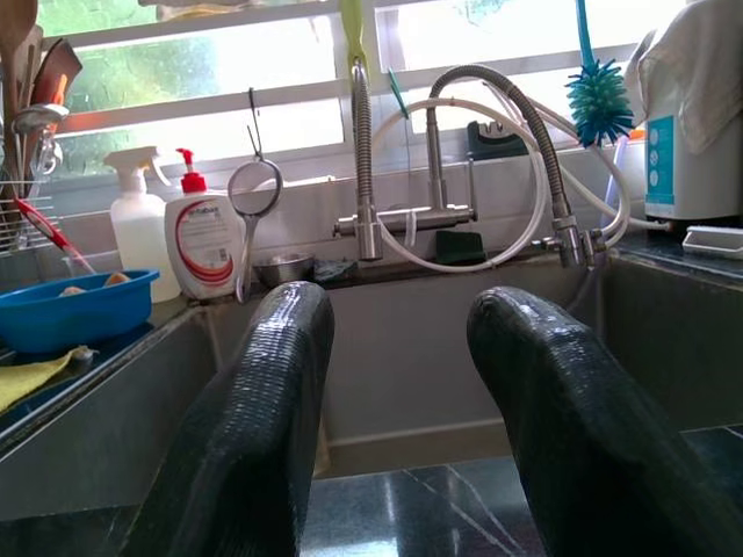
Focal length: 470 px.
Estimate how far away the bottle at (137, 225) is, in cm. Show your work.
Actual size ~ 6.6 cm
Endpoints: (114, 228), (164, 223)
Apparent size = sqrt((164 - 114)**2 + (228 - 223)**2) = 50 px
Depth = focal length * actual size / apparent size = 470 * 6.6 / 50 = 62.0 cm
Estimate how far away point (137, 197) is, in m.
0.60
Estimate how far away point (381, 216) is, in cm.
59.5
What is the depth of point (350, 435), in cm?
62.5
